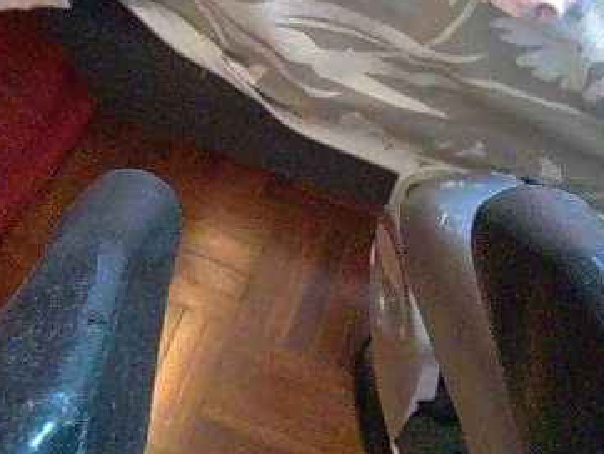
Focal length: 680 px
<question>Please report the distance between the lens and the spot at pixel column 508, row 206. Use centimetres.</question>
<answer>Roughly 10 cm.</answer>
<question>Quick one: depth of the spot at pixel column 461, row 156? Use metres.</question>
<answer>Estimated at 0.43 m.</answer>
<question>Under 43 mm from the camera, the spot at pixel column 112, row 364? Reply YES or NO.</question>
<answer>NO</answer>
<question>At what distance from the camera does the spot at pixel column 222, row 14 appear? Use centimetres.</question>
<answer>It's 37 cm away.</answer>
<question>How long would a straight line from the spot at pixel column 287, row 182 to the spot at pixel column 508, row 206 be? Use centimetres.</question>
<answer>Looks like 60 cm.</answer>
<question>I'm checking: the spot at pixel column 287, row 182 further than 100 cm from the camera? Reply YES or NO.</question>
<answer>NO</answer>
